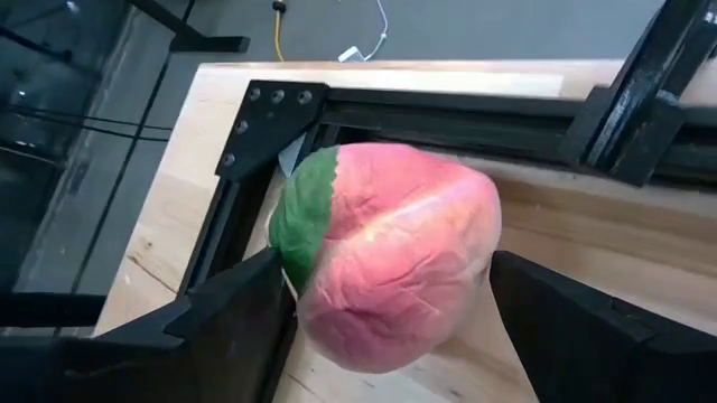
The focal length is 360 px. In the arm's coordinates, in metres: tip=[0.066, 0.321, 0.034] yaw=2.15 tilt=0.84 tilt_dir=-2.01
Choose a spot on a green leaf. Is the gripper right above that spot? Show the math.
Green leaf: at (303, 218)
Spot straight below the gripper: (394, 267)
Error right in the image ≈ -0.016 m
Error up in the image ≈ 0.012 m
Image right, in the arm's axes = (cos(yaw), sin(yaw)) = (cos(2.15), sin(2.15)) = (-0.547, 0.837)
Image up, in the arm's axes = (-sin(yaw), cos(yaw)) = (-0.837, -0.547)
Move = error right × image right + error up × image up = -0.016 × (-0.547, 0.837) + 0.012 × (-0.837, -0.547) = (-0.001, -0.020) m
Target = tip + move = (0.066, 0.321) + (-0.001, -0.020) = (0.065, 0.301) m
Length of the move = √((-0.001)² + (-0.020)²) = 0.02002 m
Lined up (within 0.02 m)? 0.02002 ≥ 0.02, so no
